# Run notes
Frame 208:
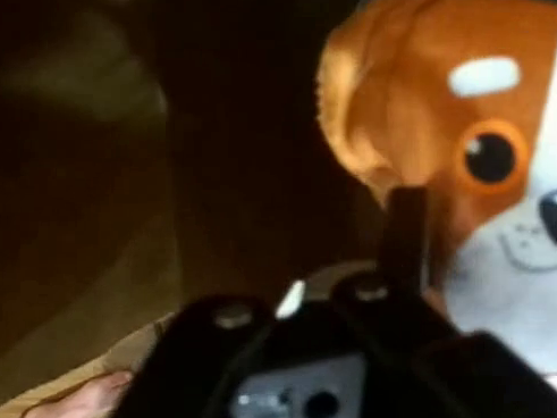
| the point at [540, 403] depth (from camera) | 8.6 cm. |
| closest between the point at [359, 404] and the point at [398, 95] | The point at [359, 404]. |
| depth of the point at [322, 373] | 10.9 cm. |
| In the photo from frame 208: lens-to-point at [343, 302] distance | 11.9 cm. |
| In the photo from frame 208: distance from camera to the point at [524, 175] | 12.6 cm. |
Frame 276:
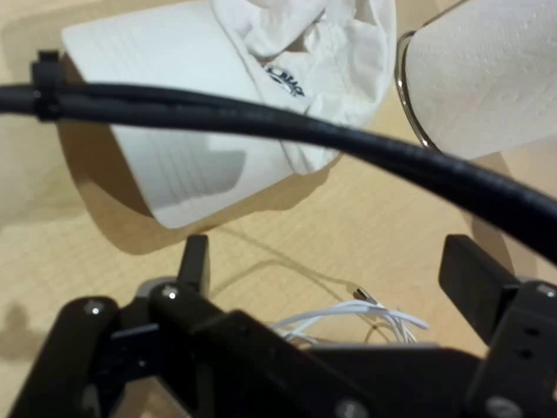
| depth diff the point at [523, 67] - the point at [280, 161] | 12.9 cm. |
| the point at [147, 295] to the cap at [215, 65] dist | 12.0 cm. |
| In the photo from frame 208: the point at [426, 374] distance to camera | 9.3 cm. |
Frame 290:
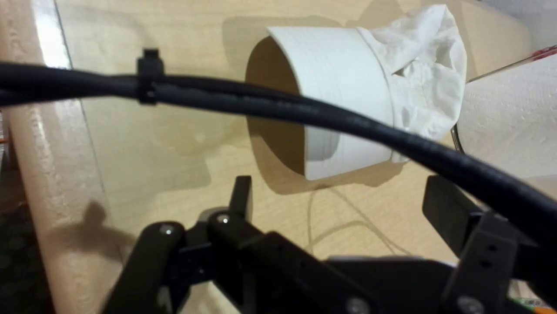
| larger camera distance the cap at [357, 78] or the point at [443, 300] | The cap at [357, 78]. |
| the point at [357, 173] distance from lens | 27.4 cm. |
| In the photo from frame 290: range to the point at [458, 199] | 13.1 cm. |
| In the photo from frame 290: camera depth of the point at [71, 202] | 13.8 cm. |
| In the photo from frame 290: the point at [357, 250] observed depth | 25.3 cm. |
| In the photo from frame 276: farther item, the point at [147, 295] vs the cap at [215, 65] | The cap at [215, 65]. |
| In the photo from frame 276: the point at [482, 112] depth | 39.6 cm. |
